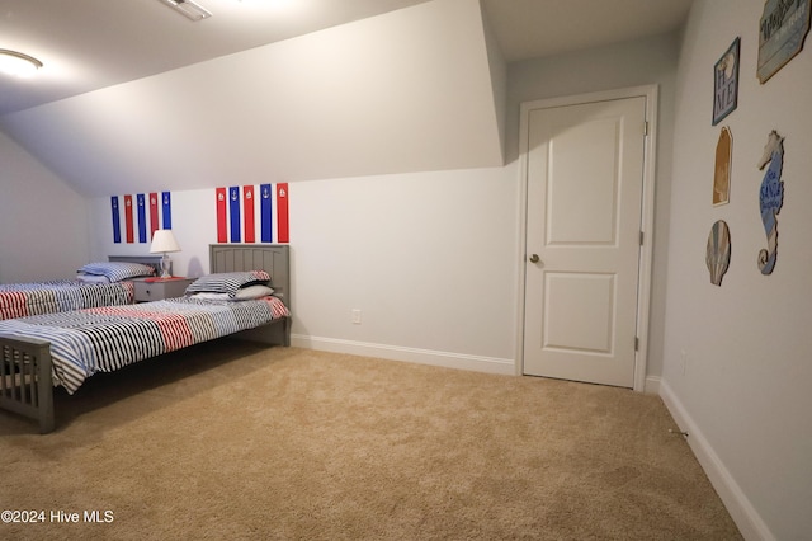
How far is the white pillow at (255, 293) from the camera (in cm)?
328.7
